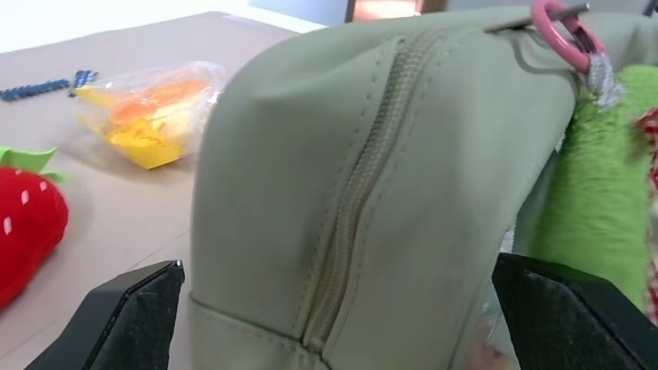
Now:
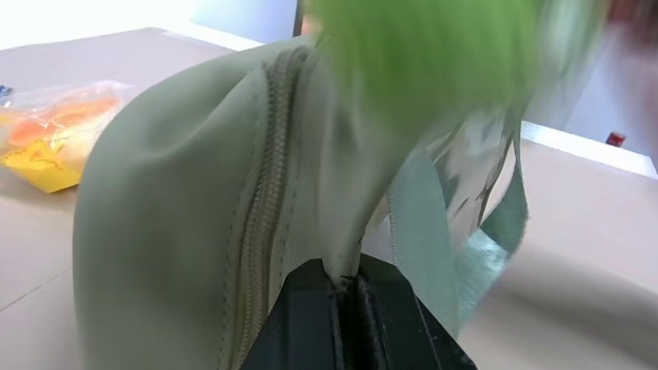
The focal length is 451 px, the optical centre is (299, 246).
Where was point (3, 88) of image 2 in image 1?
[90, 72]
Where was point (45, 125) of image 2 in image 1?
[146, 105]
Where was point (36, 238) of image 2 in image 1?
[142, 210]
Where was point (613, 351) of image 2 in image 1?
out of view
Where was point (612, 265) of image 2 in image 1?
out of view
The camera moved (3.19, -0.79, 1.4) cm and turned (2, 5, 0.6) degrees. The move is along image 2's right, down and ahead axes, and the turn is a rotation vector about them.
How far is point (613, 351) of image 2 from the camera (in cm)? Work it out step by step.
Match in image 1: out of view, so can't triangulate
Estimated depth ≈ 27.6 cm
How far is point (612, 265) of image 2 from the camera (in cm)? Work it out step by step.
Match in image 1: out of view, so can't triangulate
Estimated depth ≈ 35.7 cm
